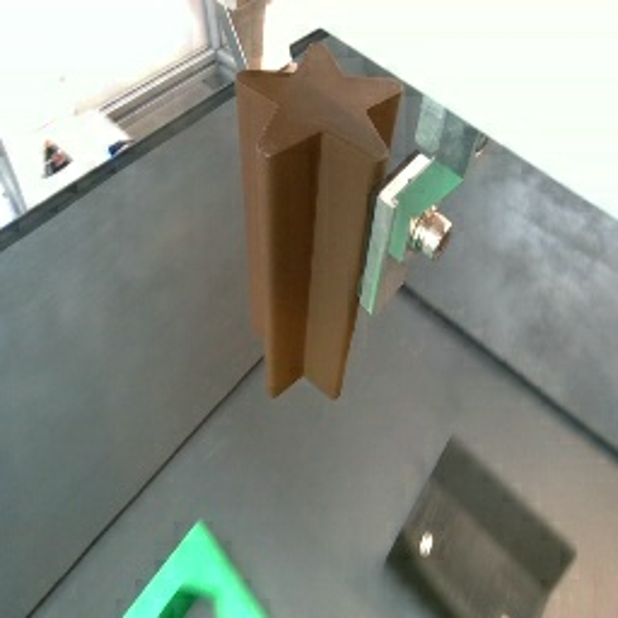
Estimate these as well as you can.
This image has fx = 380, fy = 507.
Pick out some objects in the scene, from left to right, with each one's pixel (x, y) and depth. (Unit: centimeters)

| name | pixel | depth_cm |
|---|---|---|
| green plastic part | [199, 568] | 30.4 |
| green plastic part | [438, 179] | 9.9 |

